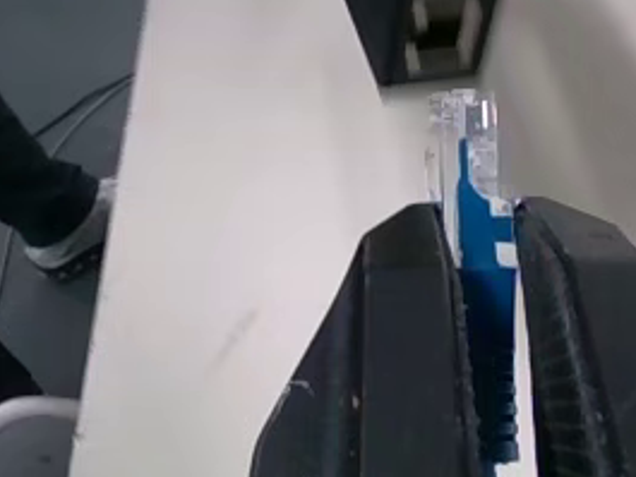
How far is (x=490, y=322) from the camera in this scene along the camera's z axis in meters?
0.089

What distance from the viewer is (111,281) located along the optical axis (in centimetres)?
26.2

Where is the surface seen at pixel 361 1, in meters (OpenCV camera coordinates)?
(0.008, -0.044, 0.173)

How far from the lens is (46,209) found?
113.9cm

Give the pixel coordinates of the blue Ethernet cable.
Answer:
(474, 202)

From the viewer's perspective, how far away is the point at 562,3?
0.839 ft

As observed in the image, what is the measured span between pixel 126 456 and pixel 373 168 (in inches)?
3.61

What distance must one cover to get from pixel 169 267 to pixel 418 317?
0.618 feet

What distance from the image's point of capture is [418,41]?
0.173 meters

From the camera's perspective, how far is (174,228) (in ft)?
0.866

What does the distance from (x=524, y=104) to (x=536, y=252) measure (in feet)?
0.535

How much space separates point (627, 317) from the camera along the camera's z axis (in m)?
0.072

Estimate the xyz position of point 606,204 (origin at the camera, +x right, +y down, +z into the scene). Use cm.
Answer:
(6.6, -0.8, 21.3)

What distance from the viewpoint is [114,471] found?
0.227 metres
